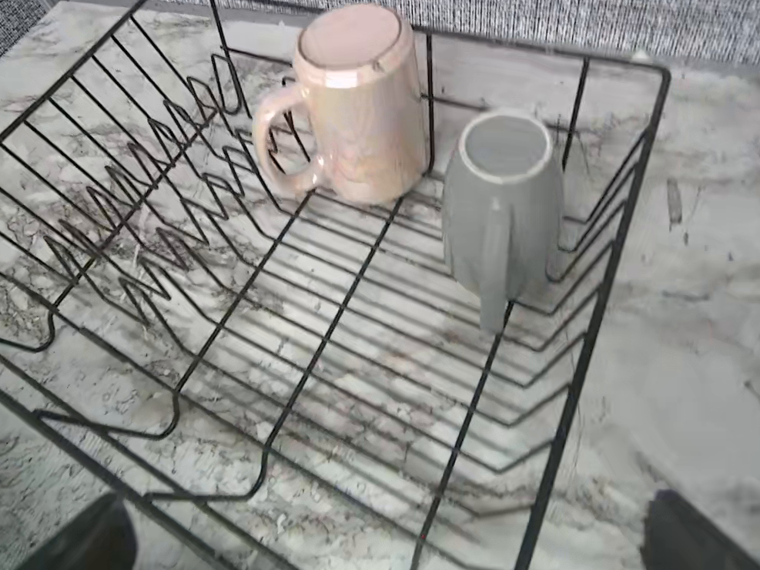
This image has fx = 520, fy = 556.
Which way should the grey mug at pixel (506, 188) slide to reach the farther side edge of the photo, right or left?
Left
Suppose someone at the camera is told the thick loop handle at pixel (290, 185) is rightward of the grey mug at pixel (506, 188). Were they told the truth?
No
